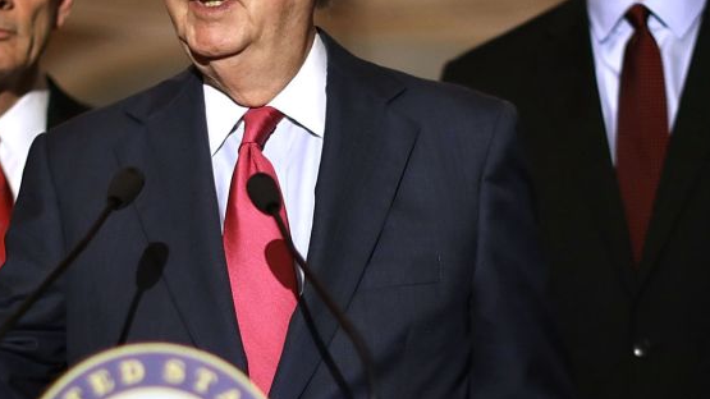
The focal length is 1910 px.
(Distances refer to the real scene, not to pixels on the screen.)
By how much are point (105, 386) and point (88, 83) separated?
17.5 m

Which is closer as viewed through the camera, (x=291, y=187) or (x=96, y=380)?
(x=96, y=380)

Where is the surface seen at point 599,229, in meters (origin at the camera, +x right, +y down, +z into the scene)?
(0.34, 0.04, 2.71)

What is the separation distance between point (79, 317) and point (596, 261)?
857 mm

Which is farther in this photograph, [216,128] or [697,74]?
[697,74]

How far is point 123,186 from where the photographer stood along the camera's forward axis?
1916 mm

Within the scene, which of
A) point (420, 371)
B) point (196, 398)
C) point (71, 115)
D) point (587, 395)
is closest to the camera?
point (196, 398)

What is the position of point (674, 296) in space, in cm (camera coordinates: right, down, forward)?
(44, 13, 265)

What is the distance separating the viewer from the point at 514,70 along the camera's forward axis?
2.88 metres

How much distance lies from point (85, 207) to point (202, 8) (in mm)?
267

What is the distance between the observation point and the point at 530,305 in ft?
7.13

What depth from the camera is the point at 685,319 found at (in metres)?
2.65

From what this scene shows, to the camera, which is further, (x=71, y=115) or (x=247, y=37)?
(x=71, y=115)

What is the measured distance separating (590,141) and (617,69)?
0.15m

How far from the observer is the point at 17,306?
212 centimetres

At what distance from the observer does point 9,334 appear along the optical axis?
214cm

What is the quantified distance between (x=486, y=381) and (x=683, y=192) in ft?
2.22

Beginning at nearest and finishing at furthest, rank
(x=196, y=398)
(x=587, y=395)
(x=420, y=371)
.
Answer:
(x=196, y=398)
(x=420, y=371)
(x=587, y=395)

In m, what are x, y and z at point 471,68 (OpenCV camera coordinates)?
(0.18, -0.20, 2.95)

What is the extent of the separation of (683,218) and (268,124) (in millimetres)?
739

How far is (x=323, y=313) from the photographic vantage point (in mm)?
2069

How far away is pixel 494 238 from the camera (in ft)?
7.12

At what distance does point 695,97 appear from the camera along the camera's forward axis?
2.75 metres
